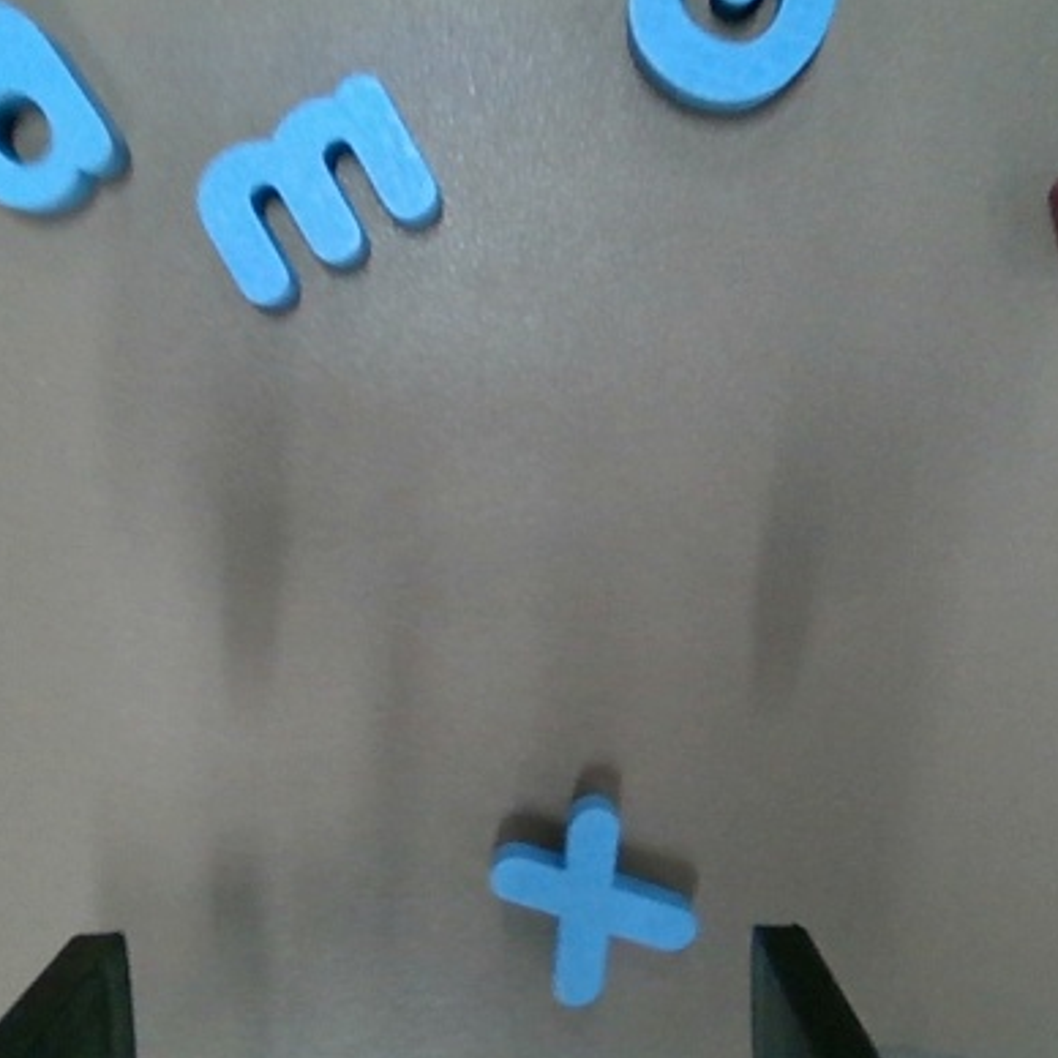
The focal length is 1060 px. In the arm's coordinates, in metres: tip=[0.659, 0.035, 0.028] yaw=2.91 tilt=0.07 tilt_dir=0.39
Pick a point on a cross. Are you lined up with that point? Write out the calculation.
Cross: pixel (576, 884)
Going straight down, the gripper lands at: (461, 862)
Error right in the image ≈ 0.021 m
Error up in the image ≈ -0.001 m
Image right, in the arm's axes = (cos(yaw), sin(yaw)) = (cos(2.91), sin(2.91)) = (-0.973, 0.230)
Image up, in the arm's axes = (-sin(yaw), cos(yaw)) = (-0.230, -0.973)
Move = error right * image right + error up * image up = 0.021 * (-0.973, 0.230) + (-0.001) * (-0.230, -0.973) = (-0.020, 0.006) m
Goal = tip + move = (0.659, 0.035) + (-0.020, 0.006) = (0.639, 0.041) m
Distance to move = sqrt((-0.020)^2 + 0.006^2) = 0.021 m
Lined up (within 0.02 m)? 0.021 >= 0.02, so no
